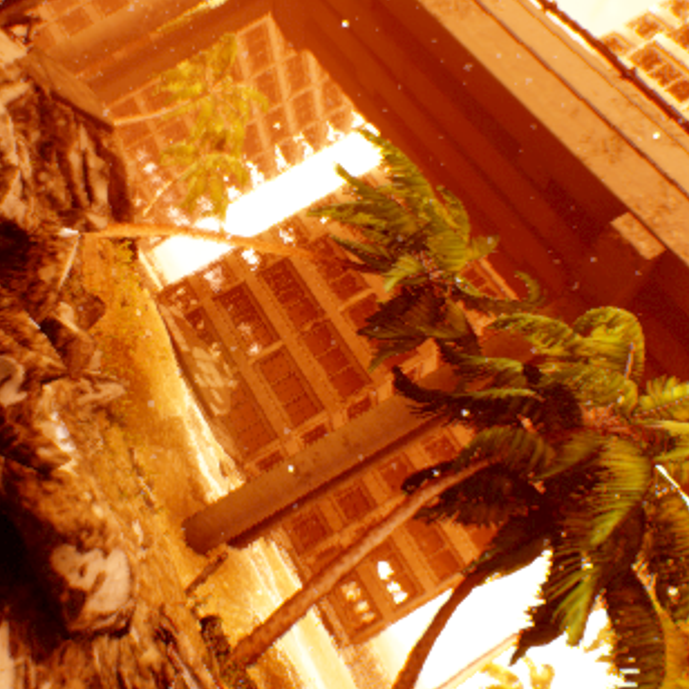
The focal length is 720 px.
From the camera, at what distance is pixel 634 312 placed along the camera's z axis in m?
27.3

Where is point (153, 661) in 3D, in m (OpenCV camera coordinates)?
(-2.10, 3.38, 7.73)

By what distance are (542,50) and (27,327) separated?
81.3ft

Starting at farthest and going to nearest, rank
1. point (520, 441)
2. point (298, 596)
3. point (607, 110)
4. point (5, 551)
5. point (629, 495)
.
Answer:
point (607, 110), point (520, 441), point (629, 495), point (298, 596), point (5, 551)

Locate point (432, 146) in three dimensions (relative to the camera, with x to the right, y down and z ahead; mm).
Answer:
(3946, -9454, 34230)

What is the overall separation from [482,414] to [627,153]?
11611 millimetres

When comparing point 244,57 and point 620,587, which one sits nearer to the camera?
point 620,587

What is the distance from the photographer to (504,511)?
62.6ft

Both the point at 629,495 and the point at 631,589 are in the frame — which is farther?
the point at 631,589

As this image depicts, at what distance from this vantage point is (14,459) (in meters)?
4.43

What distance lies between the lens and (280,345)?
41440mm

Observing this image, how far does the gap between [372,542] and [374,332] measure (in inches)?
236

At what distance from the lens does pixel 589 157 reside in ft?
81.0

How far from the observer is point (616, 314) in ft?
52.0

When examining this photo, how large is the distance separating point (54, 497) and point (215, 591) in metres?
21.0

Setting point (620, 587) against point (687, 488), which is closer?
point (620, 587)

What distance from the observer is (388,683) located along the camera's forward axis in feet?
200

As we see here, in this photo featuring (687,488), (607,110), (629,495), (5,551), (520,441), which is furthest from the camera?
(687,488)

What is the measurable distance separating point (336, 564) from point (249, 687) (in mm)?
4945

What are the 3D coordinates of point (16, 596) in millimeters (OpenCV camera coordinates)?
(-2315, 1758, 4863)

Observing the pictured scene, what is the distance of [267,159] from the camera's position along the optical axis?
6876 centimetres

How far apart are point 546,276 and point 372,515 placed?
18305mm

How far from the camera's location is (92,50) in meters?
33.5
